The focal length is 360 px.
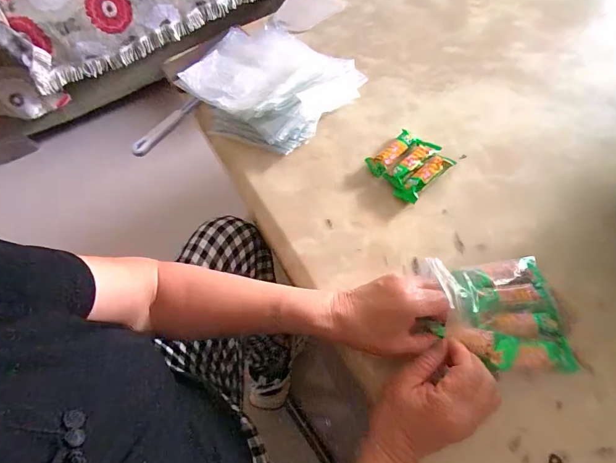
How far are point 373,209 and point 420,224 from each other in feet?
0.20

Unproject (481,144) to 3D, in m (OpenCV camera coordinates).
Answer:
(0.249, -0.124, 0.511)

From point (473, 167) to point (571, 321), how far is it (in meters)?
0.22

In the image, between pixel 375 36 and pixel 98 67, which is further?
pixel 98 67

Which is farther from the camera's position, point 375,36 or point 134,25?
point 134,25

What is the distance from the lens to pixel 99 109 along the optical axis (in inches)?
44.88

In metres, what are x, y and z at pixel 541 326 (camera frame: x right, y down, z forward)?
(0.237, 0.096, 0.362)

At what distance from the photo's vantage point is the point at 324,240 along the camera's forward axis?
0.46 meters

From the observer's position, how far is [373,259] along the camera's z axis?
438 mm

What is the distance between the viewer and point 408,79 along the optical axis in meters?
0.59

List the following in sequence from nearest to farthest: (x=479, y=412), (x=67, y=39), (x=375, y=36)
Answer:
(x=479, y=412) < (x=375, y=36) < (x=67, y=39)

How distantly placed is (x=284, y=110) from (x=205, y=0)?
0.81 meters

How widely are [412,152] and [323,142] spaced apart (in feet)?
0.42

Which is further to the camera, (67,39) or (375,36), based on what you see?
(67,39)

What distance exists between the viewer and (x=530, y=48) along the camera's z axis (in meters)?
0.59

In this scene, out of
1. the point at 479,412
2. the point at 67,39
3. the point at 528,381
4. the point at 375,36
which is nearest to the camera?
the point at 479,412

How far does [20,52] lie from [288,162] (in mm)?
885

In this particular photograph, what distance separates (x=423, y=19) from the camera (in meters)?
0.65

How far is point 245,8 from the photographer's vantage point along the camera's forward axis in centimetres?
113.0

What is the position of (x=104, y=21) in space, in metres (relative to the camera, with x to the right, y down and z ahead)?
(-0.538, -0.555, 0.958)

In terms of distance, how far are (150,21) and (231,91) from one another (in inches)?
28.73

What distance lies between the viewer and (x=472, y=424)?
30.7 centimetres

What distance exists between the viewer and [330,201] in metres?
0.48
